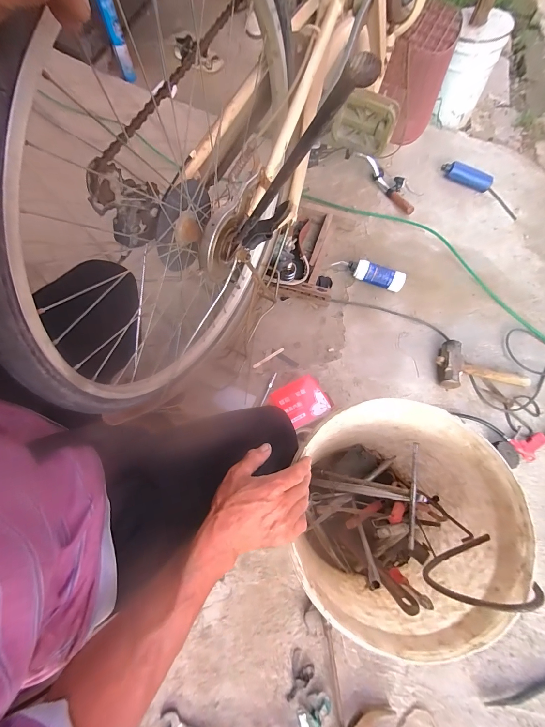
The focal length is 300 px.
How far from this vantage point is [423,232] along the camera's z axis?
1132 millimetres

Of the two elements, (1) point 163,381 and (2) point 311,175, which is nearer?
(1) point 163,381

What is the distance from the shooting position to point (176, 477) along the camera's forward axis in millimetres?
482

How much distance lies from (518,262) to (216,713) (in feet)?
5.206

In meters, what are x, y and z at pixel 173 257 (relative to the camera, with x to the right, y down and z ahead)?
(-0.153, -0.163, 0.461)

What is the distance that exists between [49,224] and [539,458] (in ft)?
5.304

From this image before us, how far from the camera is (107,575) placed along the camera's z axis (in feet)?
1.208

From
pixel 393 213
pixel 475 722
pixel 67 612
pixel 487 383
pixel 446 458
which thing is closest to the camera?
pixel 67 612

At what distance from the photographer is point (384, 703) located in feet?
1.934

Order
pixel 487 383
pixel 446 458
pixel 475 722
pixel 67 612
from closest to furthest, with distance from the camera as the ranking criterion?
1. pixel 67 612
2. pixel 446 458
3. pixel 475 722
4. pixel 487 383

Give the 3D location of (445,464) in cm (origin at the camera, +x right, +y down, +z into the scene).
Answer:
(30.6, 18.0, 52.1)

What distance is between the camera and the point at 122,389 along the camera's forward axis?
1.473 feet

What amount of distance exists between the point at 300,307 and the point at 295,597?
0.772m

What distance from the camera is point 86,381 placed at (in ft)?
1.177

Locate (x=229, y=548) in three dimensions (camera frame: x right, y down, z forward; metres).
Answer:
(-0.049, 0.214, 0.337)

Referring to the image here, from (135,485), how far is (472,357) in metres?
0.997

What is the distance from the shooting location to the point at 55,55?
1152mm

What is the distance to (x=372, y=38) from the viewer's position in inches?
26.03

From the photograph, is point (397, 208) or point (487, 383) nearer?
point (487, 383)

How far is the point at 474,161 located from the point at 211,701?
204.8 cm

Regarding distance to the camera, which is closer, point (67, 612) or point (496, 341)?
point (67, 612)

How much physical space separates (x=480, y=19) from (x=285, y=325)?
1.656m

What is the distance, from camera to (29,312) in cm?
25.5
